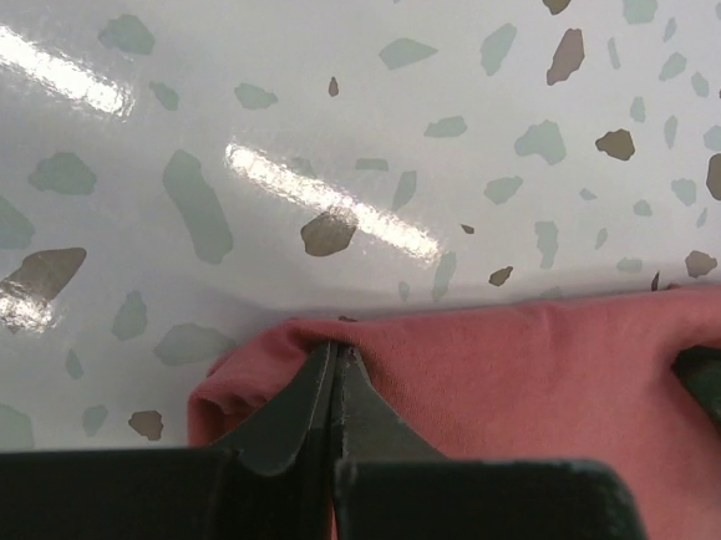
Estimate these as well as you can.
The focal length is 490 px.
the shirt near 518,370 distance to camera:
7 in
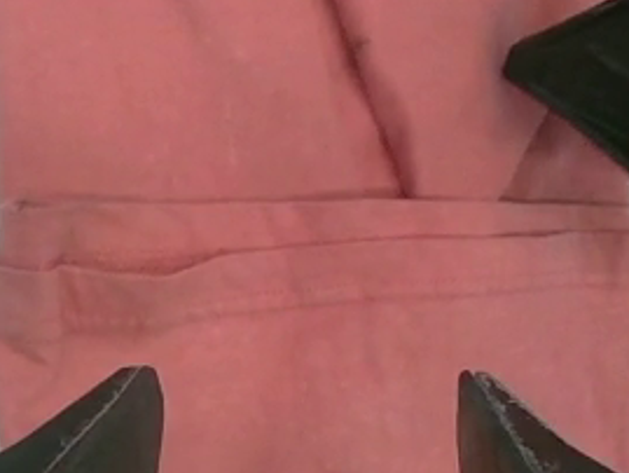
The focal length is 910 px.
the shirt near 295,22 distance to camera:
12 in
